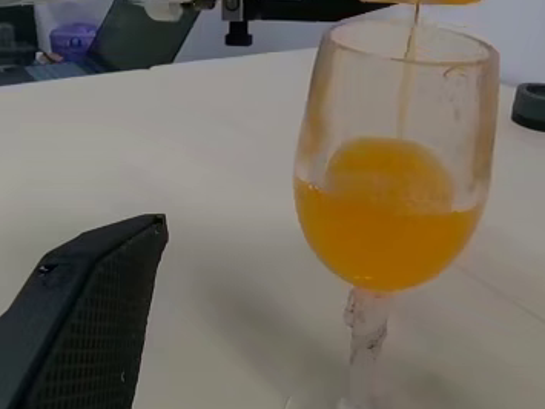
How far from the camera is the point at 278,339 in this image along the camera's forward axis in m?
0.324

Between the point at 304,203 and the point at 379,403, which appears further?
the point at 379,403

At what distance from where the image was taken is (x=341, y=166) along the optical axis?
0.200 m

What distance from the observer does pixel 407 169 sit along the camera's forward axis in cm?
19.1

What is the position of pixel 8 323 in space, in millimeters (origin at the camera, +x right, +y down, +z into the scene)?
(-28, 13, 67)

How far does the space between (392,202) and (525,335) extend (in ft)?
0.613

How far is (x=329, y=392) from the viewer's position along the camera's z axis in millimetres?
292

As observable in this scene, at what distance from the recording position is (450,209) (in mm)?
199

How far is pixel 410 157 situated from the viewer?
0.624ft

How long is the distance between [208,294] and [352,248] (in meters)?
0.164

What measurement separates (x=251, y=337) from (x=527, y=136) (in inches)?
16.34

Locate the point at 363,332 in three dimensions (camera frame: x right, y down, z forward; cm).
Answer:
(3.6, 5.1, 24.3)

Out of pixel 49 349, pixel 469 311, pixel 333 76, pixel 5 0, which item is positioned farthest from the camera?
pixel 469 311

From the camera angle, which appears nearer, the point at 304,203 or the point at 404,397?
the point at 304,203

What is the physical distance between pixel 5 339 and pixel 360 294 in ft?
0.602

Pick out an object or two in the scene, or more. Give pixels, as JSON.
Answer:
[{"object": "drink", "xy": [412, 51]}]

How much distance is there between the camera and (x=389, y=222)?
19.8cm

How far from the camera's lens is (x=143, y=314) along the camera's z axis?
0.297 ft
